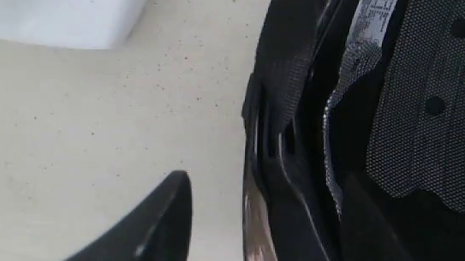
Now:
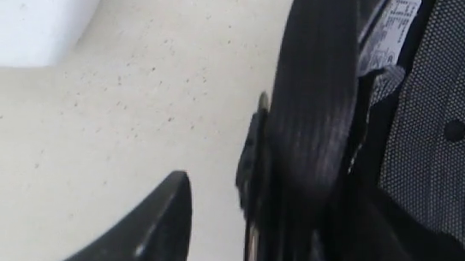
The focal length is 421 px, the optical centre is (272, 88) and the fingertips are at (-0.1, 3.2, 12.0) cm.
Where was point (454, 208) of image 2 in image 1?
[435, 170]
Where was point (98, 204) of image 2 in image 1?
[140, 167]
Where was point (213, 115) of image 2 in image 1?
[233, 96]
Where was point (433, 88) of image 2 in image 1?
[413, 70]
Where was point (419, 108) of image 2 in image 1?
[401, 85]
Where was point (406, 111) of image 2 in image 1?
[390, 88]
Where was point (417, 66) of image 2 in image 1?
[398, 51]
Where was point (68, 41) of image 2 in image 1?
[122, 31]
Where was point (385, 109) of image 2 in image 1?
[373, 86]
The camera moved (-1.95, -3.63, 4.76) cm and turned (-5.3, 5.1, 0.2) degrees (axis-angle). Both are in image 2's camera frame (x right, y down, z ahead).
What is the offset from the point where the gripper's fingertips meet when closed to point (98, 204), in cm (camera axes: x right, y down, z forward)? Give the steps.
Match in image 1: (140, 167)
Lens distortion: small
Corrected for the turn = (140, 167) rotated by (5.3, -5.1, -0.2) degrees = (100, 130)
Parallax in y = 130 - 204 = -74 px
Pixels from centre = 130 - 88 = 42 px
Depth = (focal length * move down - pixels from centre * move ahead) / parallax = (421 * (-3.63) - 42 * 4.76) / (-74) = (-1528.23 - 199.92) / (-74) = -1728.15 / (-74) = 23.4 cm
Right of the camera ~ -9.5 cm
Down from the camera ~ 6.4 cm
Offset = (right, down, depth) - fingertips = (-9.5, 6.4, 23.4) - (-0.1, 3.2, 12.0) = (-9.4, 3.2, 11.4) cm
Between the fingers? no
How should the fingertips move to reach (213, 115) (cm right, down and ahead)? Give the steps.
Match in image 1: (233, 96)
Lens distortion: small
Corrected for the turn = (233, 96) rotated by (5.3, -5.1, -0.2) degrees = (195, 57)
Parallax in y = 57 - 115 = -58 px
Pixels from centre = 57 - 88 = -31 px
Depth = (focal length * move down - pixels from centre * move ahead) / parallax = (421 * (-3.63) - (-31) * 4.76) / (-58) = (-1528.23 - (-147.56)) / (-58) = -1380.67 / (-58) = 23.8 cm
Right of the camera = (x - centre x) * depth / focal length = (213 - 272) * 23.8 / 421 = -3.3 cm
Down from the camera = (y - centre y) * depth / focal length = (115 - 88) * 23.8 / 421 = 1.5 cm
Offset = (right, down, depth) - fingertips = (-3.3, 1.5, 23.8) - (-0.1, 3.2, 12.0) = (-3.2, -1.7, 11.8) cm
Between the fingers? no
